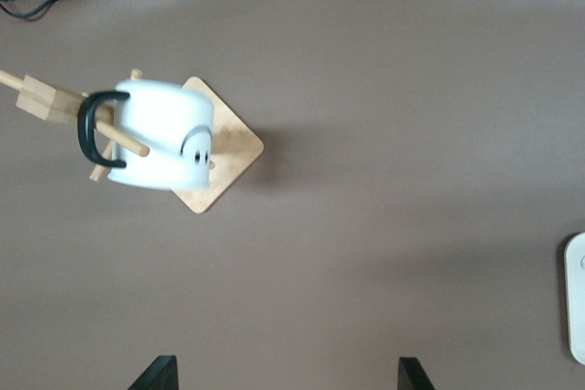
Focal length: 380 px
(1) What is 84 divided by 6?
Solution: 84 divided by 6 is 14.
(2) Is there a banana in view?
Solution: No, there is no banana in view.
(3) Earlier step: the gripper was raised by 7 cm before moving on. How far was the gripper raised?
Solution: The gripper was raised by 7 cm.
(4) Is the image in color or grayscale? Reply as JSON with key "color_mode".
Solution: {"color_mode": "color"}
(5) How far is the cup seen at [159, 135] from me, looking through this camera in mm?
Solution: about 320 mm
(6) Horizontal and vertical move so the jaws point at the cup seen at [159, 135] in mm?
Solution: 121 mm to the left, 134 mm up
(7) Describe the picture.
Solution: A white mug with a black handle and a simple face design hangs on a wooden stand on a plain grayish-brown surface, with dark gripper tips at the bottom edge and part of a white object at the right.
